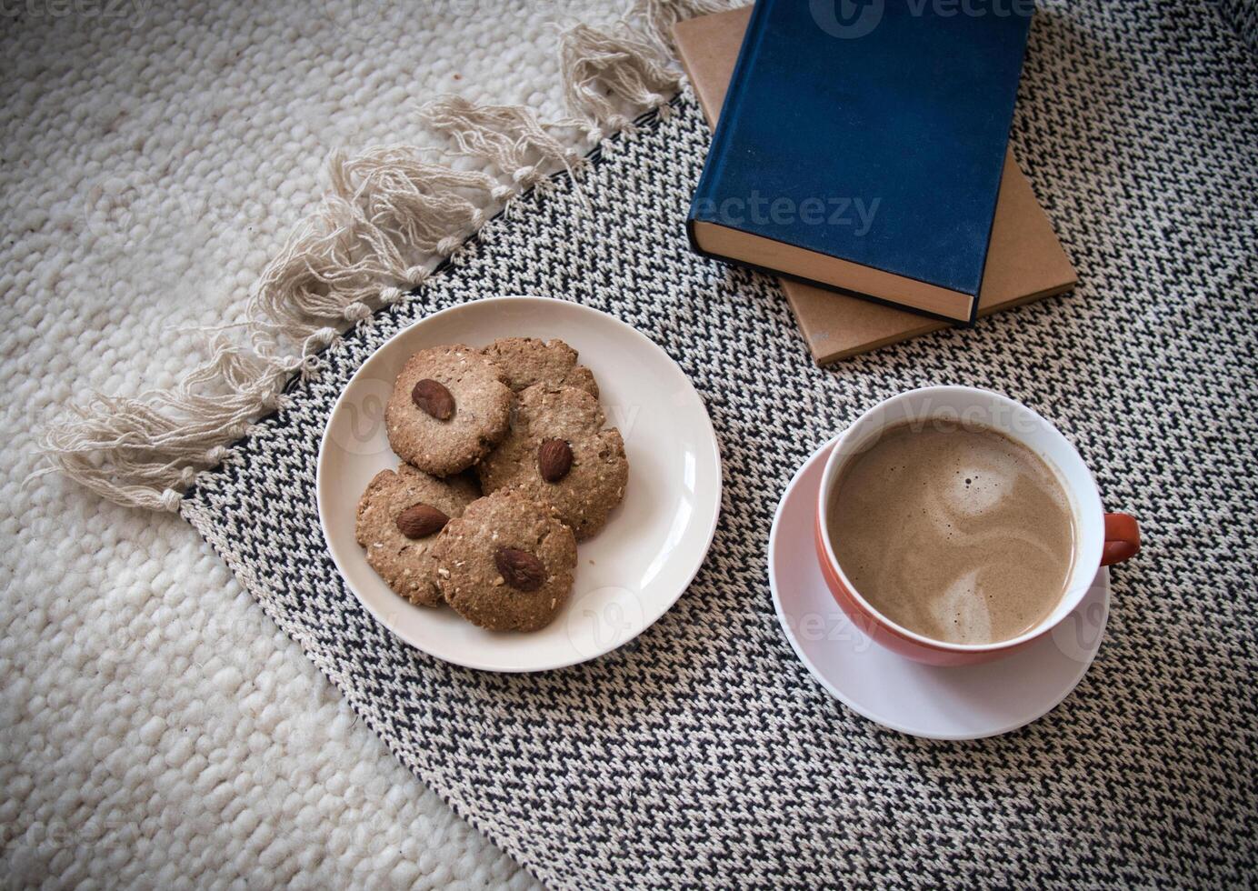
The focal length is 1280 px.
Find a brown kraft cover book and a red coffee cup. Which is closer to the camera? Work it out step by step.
Brown kraft cover book: at (854, 316), depth ≈ 57.4 cm
Red coffee cup: at (1016, 426), depth ≈ 49.4 cm
Compare the depths: 49.4 < 57.4
Answer: red coffee cup
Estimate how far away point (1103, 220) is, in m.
0.593
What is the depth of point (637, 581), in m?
0.539
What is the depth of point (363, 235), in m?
0.588
